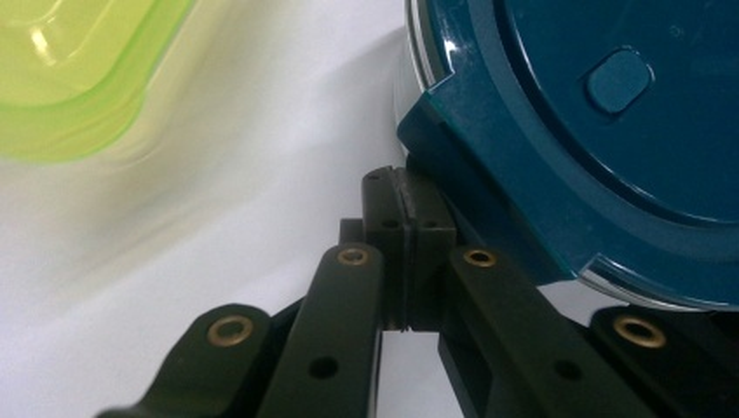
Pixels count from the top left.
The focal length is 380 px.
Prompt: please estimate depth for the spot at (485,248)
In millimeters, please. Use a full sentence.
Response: Measured from the camera, the spot at (485,248) is 82 millimeters away.

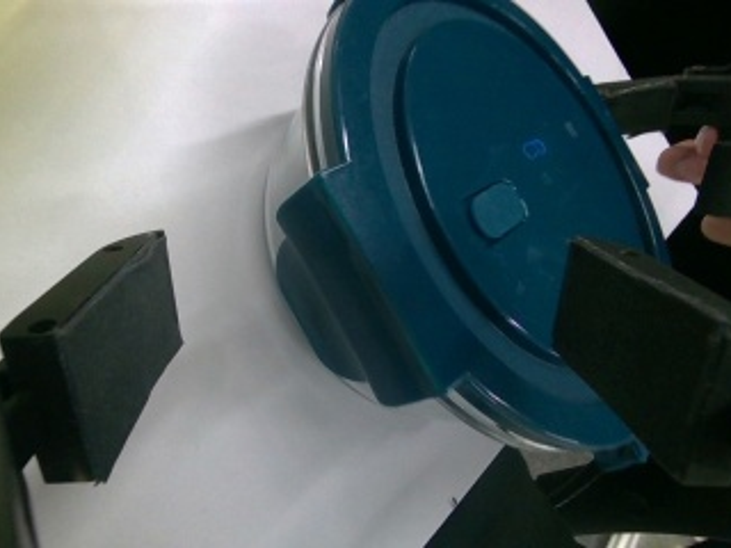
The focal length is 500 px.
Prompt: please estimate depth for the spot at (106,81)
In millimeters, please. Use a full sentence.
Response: Measured from the camera, the spot at (106,81) is 147 millimeters away.

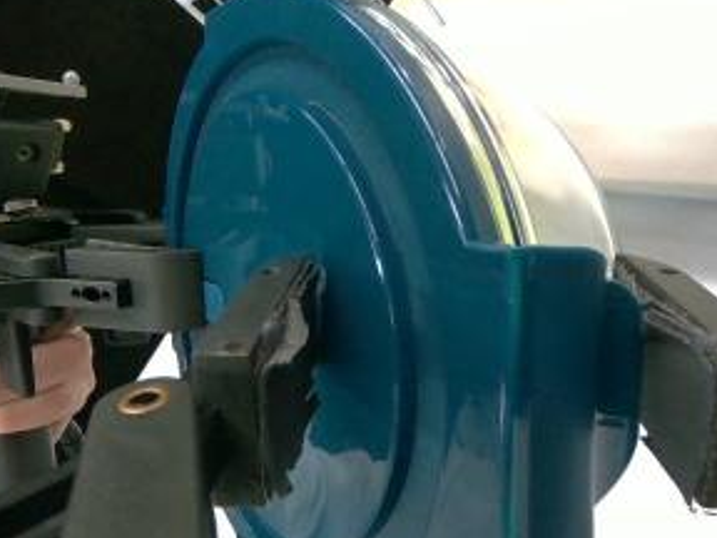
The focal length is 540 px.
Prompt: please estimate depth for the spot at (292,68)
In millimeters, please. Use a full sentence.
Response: Measured from the camera, the spot at (292,68) is 105 millimeters away.

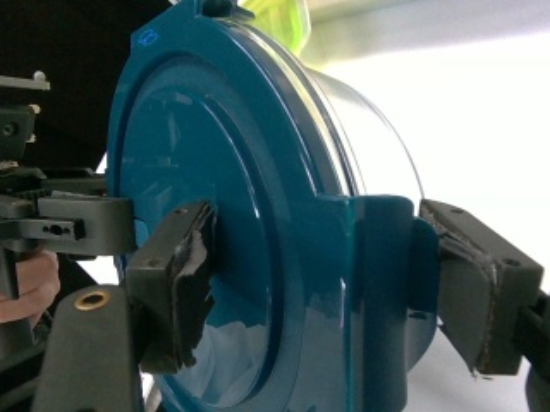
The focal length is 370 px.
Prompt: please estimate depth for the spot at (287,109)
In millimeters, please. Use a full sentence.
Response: Measured from the camera, the spot at (287,109) is 73 millimeters away.

